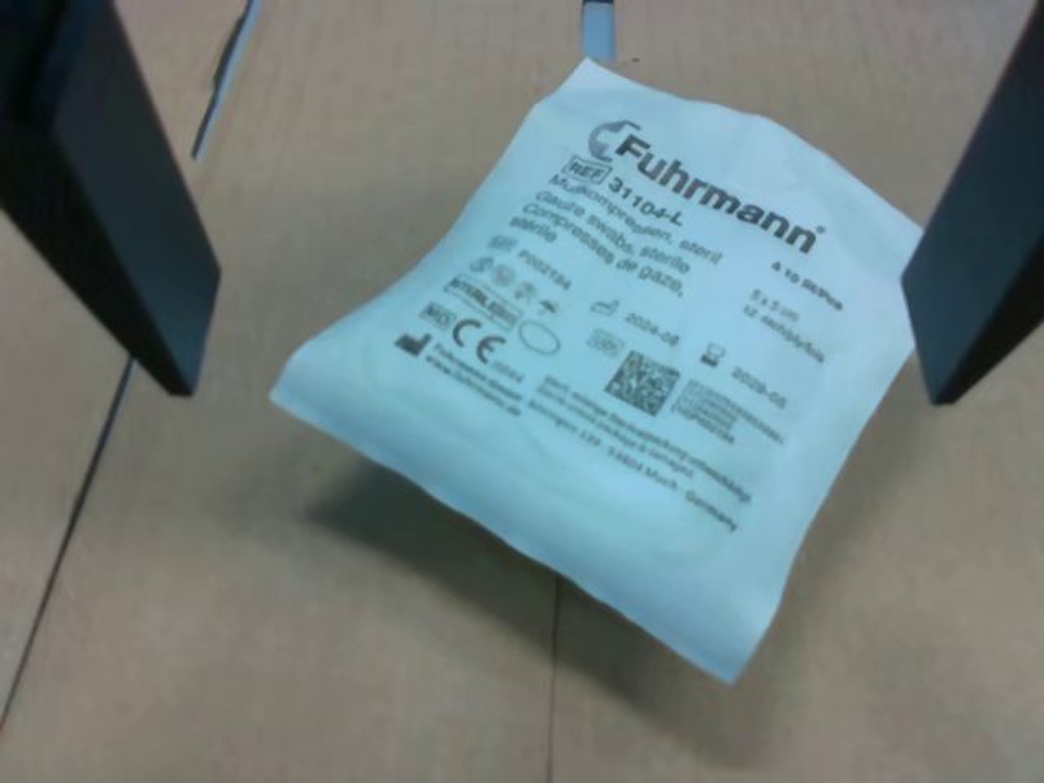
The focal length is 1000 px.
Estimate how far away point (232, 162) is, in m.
0.205
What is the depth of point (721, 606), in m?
0.126
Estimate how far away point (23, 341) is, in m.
0.174
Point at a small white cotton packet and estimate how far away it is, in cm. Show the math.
Location: (604, 361)
Endpoints: (457, 221), (844, 461)
Size in the image = √((844 − 457)² + (461 − 221)²) = 455 px
Actual size ≈ 6.9 cm
Distance = focal length × actual size ÷ size in the image = 1000 × 6.9 ÷ 455 = 15.2 cm
